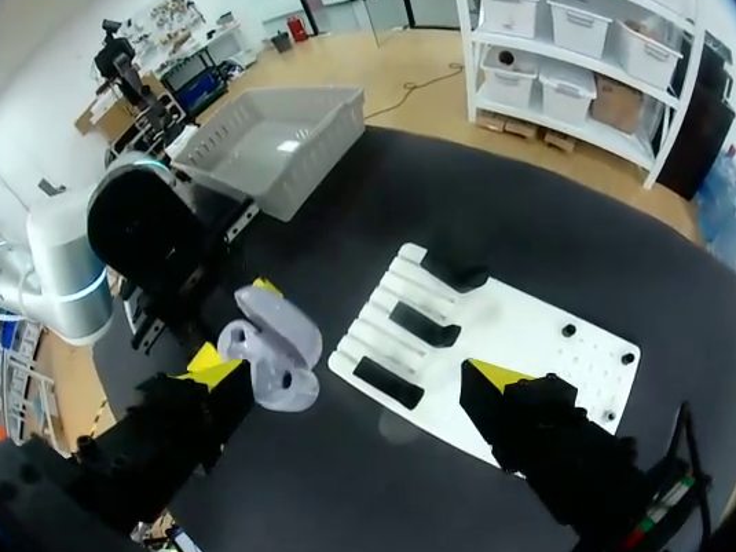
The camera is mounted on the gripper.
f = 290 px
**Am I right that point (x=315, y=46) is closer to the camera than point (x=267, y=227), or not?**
no

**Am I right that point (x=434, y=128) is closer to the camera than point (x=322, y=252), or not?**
no

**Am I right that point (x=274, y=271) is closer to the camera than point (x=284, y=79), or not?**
yes

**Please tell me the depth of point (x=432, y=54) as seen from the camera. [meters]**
2.0

